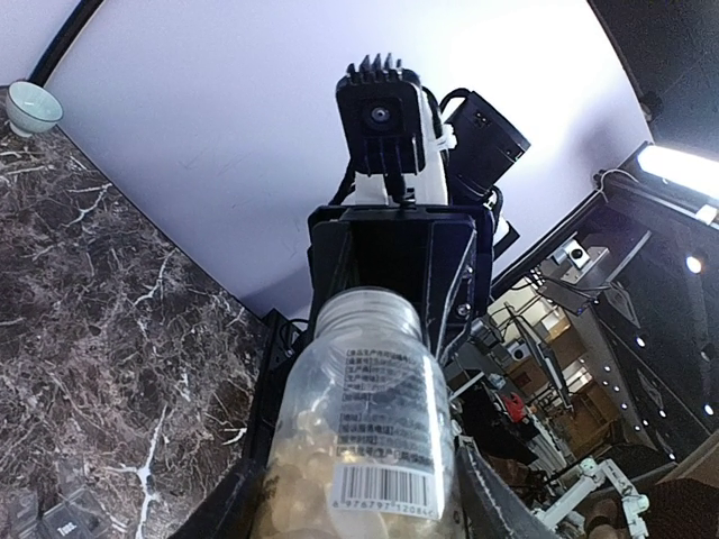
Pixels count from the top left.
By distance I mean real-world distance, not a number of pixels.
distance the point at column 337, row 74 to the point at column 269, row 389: 544 mm
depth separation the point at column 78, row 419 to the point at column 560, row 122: 368 mm
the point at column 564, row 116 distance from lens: 656 mm
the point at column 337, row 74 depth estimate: 618 mm
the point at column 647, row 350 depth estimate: 4191 mm
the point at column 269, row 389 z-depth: 585 mm
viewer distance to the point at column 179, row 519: 308 mm
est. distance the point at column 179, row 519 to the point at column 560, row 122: 887 mm
